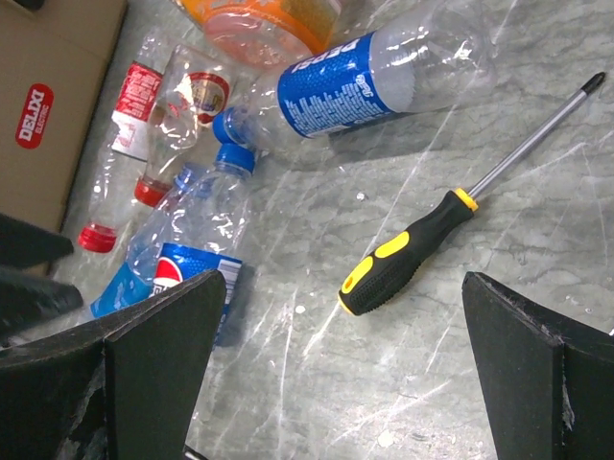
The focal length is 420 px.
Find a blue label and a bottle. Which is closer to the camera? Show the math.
Blue label: at (330, 101), depth ≈ 26.7 cm
Bottle: at (401, 71), depth ≈ 24.1 cm
Depths: 24.1 < 26.7
Answer: bottle
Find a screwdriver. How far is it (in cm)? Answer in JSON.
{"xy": [381, 275], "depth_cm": 24.8}
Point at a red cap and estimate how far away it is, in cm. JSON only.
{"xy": [96, 239], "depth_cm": 40.9}
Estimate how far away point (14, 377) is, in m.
0.060
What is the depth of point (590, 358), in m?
0.070
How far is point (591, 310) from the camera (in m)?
0.212
